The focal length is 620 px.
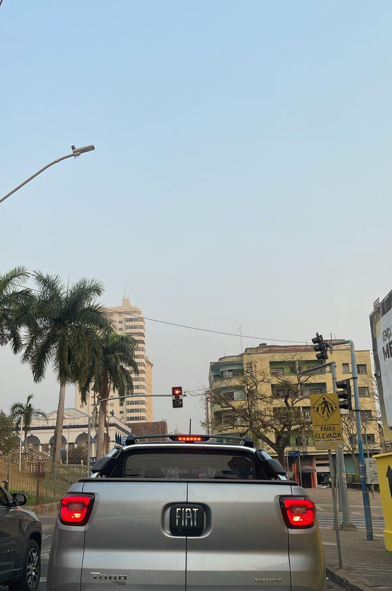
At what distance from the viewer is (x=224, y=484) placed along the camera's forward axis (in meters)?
3.87

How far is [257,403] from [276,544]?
32.2 m

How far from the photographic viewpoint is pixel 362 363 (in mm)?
77812

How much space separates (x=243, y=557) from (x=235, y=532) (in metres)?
0.15

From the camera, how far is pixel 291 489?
393 cm

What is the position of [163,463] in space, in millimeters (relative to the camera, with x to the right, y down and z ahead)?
(-286, 1464, 5352)

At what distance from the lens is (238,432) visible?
4428 centimetres

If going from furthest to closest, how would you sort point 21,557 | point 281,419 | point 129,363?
point 129,363
point 281,419
point 21,557

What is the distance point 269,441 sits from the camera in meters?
30.0

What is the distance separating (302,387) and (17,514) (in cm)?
2891

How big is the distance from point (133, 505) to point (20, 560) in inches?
181

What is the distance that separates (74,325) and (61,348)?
201 centimetres

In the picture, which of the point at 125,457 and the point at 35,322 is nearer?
the point at 125,457

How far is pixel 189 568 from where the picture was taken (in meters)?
3.62

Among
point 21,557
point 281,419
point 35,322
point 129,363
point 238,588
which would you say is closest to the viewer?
point 238,588

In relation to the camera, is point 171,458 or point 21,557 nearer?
point 171,458

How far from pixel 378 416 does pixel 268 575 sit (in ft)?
230

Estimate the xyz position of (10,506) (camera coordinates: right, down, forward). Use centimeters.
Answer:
(-231, 262, 765)

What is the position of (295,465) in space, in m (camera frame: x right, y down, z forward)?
(11.87, 20.37, 73.69)

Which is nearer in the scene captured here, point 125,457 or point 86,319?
point 125,457

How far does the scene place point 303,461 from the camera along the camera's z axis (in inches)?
2938

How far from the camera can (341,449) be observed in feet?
78.3

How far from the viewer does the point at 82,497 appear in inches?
152
